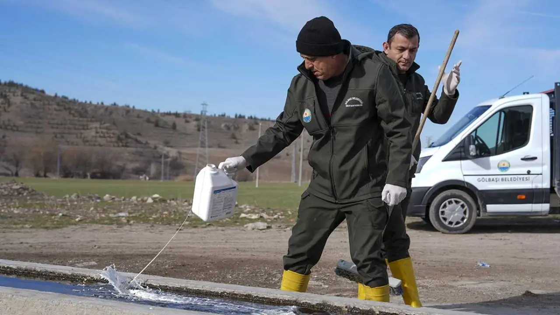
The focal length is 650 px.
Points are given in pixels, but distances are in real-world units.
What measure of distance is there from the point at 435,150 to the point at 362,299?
758 cm

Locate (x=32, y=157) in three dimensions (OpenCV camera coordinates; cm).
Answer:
(-2267, -2, 5991)

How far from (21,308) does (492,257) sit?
688 centimetres

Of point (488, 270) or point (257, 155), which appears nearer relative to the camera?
point (257, 155)

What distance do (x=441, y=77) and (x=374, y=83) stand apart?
50.6 inches

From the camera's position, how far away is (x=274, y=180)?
216 feet

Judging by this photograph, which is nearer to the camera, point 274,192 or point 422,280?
point 422,280

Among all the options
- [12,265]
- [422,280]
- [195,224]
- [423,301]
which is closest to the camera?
[12,265]

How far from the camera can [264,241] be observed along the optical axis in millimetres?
10508

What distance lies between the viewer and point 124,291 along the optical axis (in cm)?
455

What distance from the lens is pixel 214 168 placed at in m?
4.48

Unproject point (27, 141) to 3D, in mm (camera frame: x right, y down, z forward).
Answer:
(-25993, -1691, 67500)

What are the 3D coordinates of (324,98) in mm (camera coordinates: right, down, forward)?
(287, -380, 4227)

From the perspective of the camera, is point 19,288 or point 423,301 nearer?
point 19,288

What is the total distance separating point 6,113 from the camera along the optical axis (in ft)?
253

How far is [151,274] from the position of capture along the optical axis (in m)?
7.38

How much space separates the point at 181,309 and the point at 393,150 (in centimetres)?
163

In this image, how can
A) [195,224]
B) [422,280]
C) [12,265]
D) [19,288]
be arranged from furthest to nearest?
[195,224] > [422,280] > [12,265] > [19,288]

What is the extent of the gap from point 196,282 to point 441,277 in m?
3.78

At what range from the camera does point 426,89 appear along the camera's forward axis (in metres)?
5.56

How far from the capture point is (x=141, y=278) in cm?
467

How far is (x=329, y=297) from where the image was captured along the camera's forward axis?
409cm

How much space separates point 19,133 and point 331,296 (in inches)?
2901
